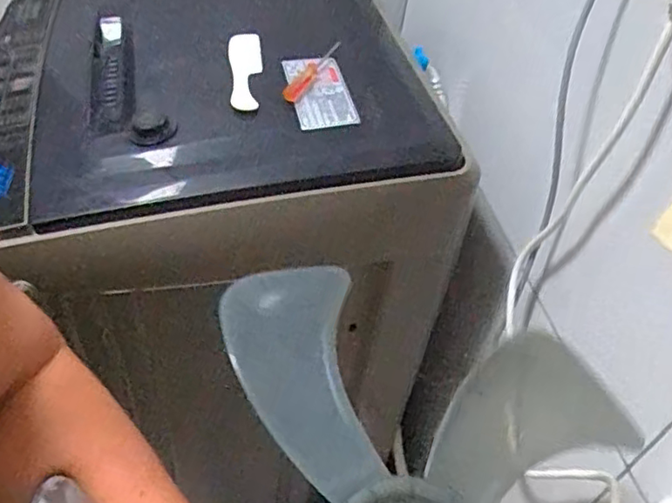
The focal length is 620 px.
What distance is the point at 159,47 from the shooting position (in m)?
0.754

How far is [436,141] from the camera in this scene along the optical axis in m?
0.628

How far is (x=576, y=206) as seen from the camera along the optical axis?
604mm

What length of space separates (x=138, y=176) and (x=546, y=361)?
15.97 inches

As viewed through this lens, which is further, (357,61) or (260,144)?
(357,61)

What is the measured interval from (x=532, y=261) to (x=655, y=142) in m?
0.184

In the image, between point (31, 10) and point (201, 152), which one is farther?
point (31, 10)

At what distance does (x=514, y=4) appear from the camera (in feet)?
4.138

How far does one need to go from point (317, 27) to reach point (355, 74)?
4.63 inches

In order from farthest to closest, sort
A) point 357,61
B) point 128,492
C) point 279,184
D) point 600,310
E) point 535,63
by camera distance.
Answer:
point 535,63 > point 357,61 > point 600,310 > point 279,184 > point 128,492

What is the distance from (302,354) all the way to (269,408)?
0.048 m

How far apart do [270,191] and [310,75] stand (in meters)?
0.171

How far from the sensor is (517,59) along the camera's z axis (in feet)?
4.664

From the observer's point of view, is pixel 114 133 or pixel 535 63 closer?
pixel 114 133

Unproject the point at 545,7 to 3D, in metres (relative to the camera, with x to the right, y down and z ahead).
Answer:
(0.392, -0.459, 1.194)

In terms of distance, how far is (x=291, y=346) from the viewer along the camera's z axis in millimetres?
393

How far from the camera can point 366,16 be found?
31.44 inches

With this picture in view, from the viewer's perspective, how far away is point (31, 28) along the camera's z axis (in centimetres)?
78.0

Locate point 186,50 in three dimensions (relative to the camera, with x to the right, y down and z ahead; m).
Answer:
(-0.178, -0.240, 0.737)

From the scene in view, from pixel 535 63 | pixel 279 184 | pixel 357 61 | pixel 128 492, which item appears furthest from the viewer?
pixel 535 63

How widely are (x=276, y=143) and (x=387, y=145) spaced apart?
11.1cm

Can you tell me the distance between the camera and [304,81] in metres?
0.678

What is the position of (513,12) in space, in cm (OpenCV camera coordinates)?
(35.6, -48.0, 127.2)
